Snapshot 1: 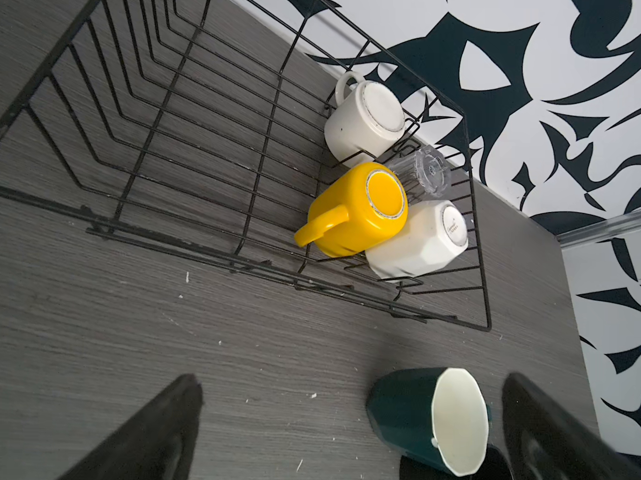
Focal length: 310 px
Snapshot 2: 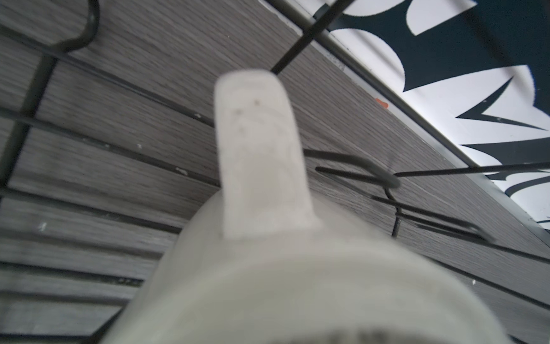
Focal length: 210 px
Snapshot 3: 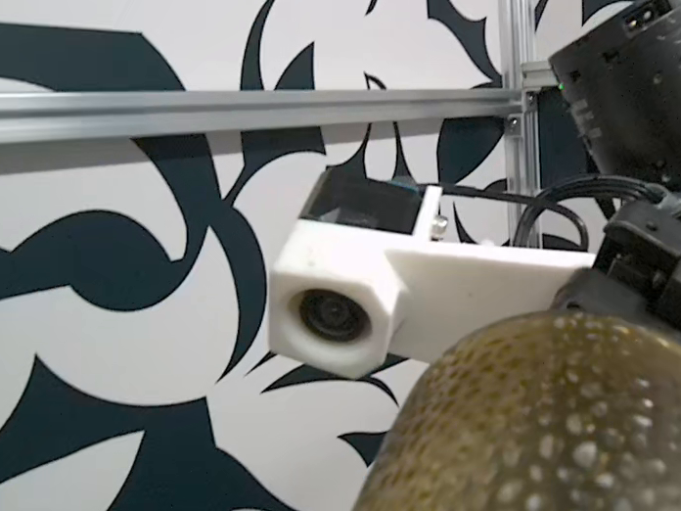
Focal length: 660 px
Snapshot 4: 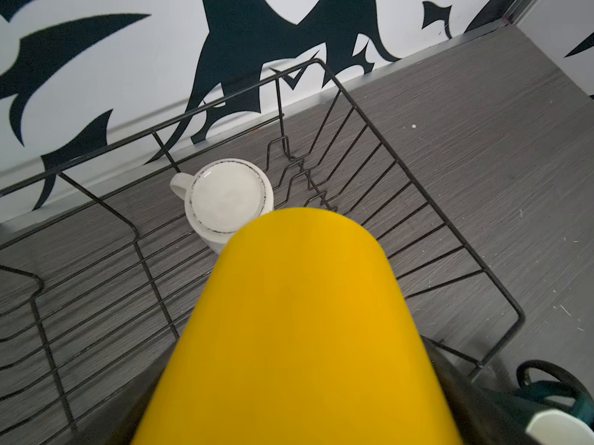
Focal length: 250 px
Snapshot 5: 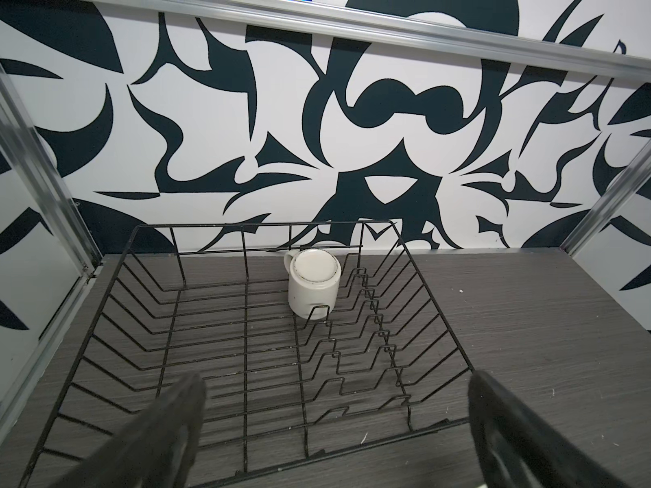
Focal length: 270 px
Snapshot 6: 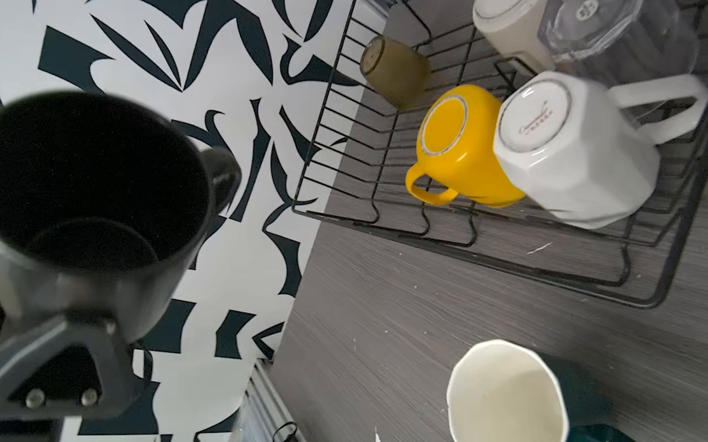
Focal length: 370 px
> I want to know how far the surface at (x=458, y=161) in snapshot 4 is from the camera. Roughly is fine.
42 cm
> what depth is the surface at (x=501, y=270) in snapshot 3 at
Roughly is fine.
18 cm
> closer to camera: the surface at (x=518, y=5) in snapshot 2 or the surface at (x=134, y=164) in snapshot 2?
the surface at (x=134, y=164) in snapshot 2
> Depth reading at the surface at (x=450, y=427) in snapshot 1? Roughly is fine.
33 cm
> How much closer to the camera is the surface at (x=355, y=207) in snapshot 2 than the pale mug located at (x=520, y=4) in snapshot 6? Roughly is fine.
12 cm
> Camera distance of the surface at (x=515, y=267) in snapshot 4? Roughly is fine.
37 cm
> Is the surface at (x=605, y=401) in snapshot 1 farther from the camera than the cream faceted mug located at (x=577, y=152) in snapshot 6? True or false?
true
